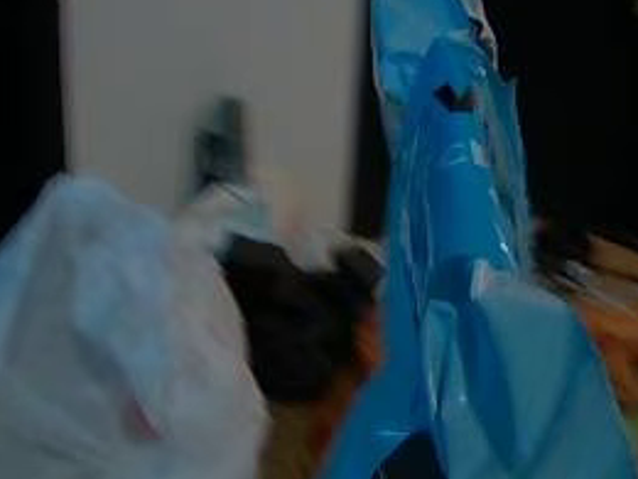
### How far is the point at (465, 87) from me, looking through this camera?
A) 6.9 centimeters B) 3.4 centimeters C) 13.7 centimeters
C)

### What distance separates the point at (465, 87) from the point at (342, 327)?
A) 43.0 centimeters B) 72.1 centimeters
A)

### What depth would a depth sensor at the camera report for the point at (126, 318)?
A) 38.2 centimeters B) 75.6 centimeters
A)

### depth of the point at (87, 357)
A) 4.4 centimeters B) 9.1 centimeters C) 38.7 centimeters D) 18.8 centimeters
C)

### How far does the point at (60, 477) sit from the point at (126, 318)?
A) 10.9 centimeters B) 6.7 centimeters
B)

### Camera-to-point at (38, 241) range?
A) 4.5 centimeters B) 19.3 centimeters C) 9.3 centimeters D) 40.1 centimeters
D)

